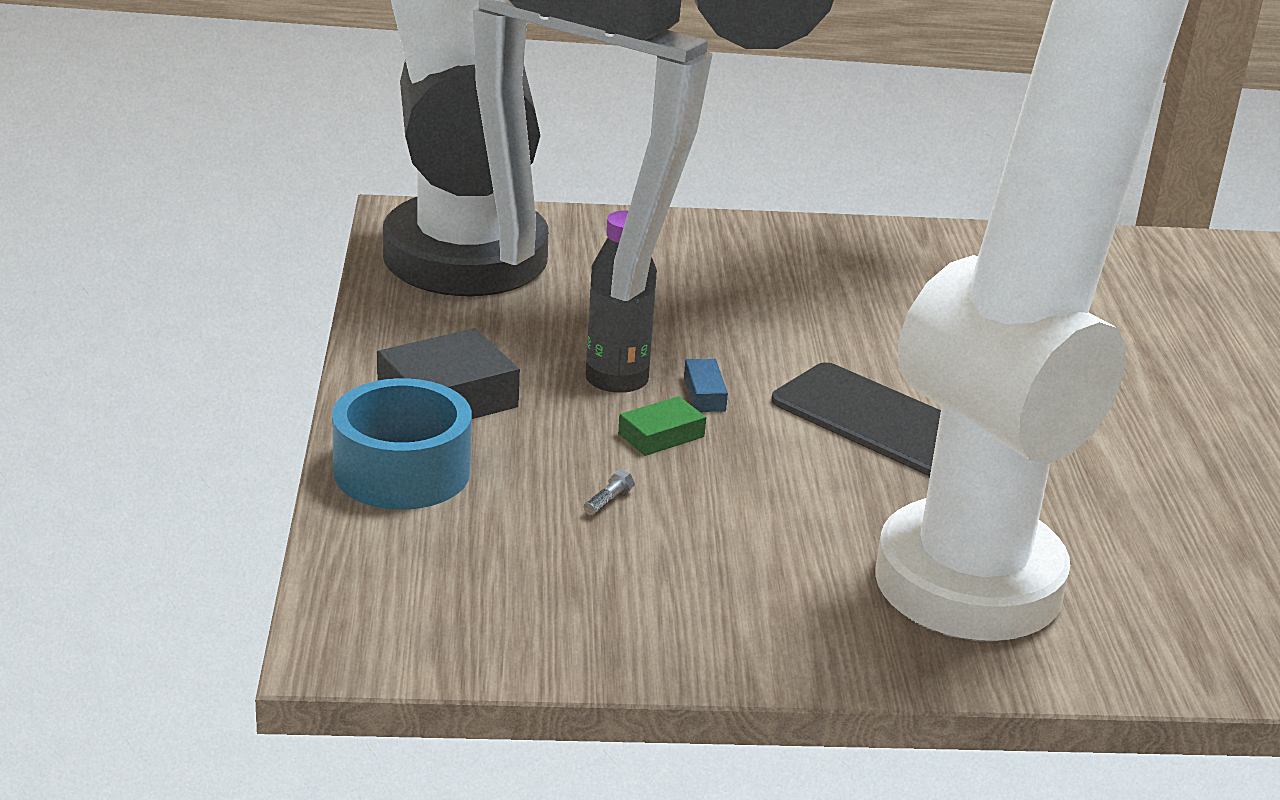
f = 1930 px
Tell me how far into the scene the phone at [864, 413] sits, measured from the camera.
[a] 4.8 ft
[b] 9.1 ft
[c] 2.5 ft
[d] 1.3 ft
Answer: [a]
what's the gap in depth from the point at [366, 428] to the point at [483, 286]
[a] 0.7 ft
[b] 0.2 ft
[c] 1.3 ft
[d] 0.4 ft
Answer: [a]
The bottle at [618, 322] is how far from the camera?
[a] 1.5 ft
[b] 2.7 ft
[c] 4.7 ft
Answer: [c]
